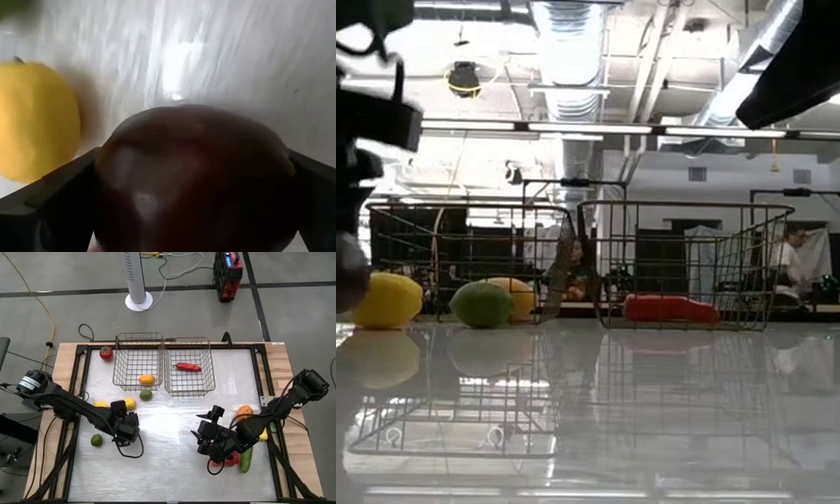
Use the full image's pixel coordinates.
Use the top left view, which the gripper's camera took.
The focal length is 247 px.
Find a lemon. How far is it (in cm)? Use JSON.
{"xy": [26, 123], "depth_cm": 11.2}
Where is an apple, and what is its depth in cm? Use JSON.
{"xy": [193, 179], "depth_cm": 6.9}
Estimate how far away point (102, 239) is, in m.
0.080
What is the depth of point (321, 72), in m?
0.123
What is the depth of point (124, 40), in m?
0.145
